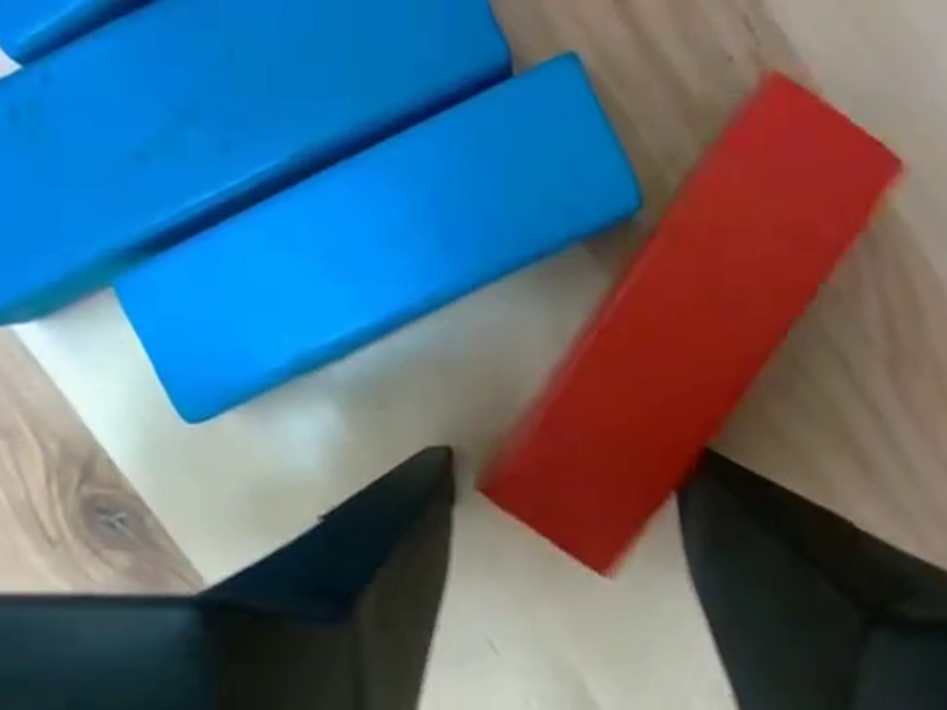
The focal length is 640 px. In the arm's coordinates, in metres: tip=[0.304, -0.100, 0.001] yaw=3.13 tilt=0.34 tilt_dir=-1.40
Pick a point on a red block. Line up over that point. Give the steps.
Red block: pixel (691, 375)
Spot straight below the gripper: (568, 472)
Error right in the image ≈ 0.017 m
Error up in the image ≈ 0.017 m
Image right, in the arm's axes = (cos(yaw), sin(yaw)) = (cos(3.13), sin(3.13)) = (-1.000, 0.012)
Image up, in the arm's axes = (-sin(yaw), cos(yaw)) = (-0.012, -1.000)
Move = error right * image right + error up * image up = 0.017 * (-1.000, 0.012) + 0.017 * (-0.012, -1.000) = (-0.017, -0.017) m
Target = tip + move = (0.304, -0.100) + (-0.017, -0.017) = (0.287, -0.117) m
Length of the move = sqrt((-0.017)^2 + (-0.017)^2) = 0.024 m
Lined up to begin with (within 0.02 m)? 0.024 >= 0.02, so no
